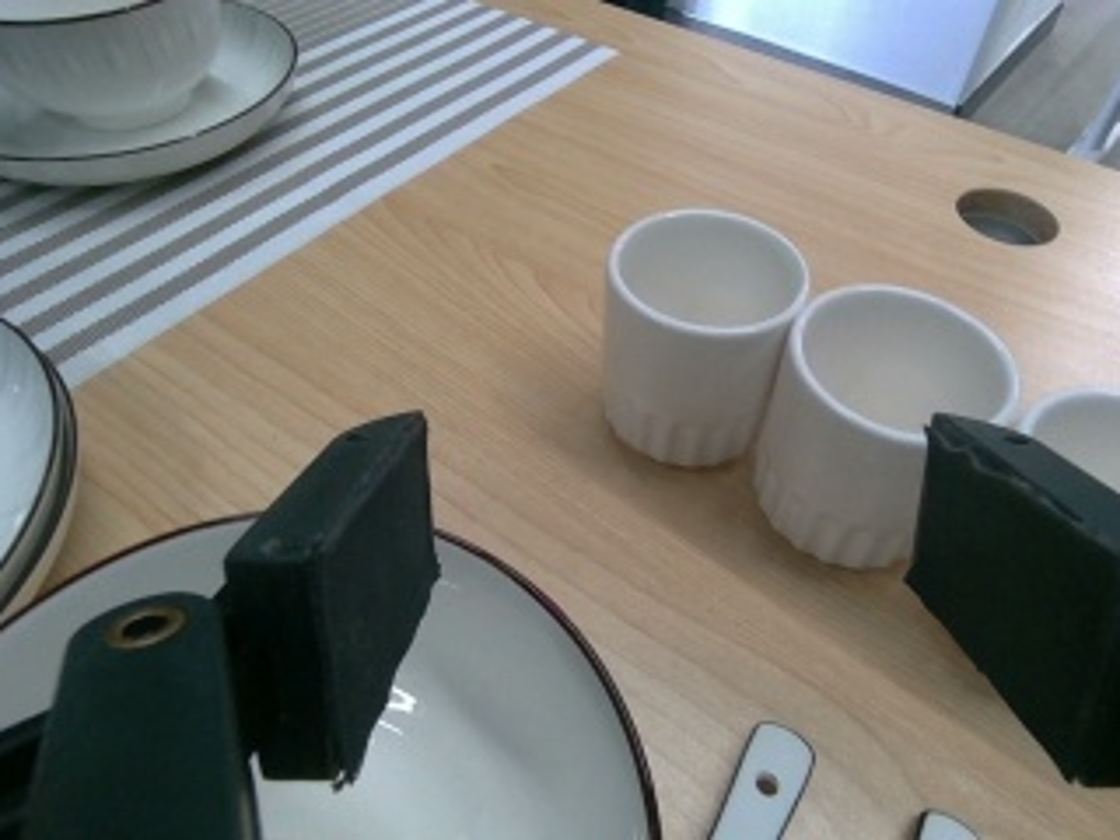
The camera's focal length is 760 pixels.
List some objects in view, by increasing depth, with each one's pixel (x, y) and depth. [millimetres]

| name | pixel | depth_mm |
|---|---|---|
| metal cutlery handle | [775, 768] | 195 |
| white ceramic cup | [838, 463] | 207 |
| white ceramic cup | [701, 306] | 273 |

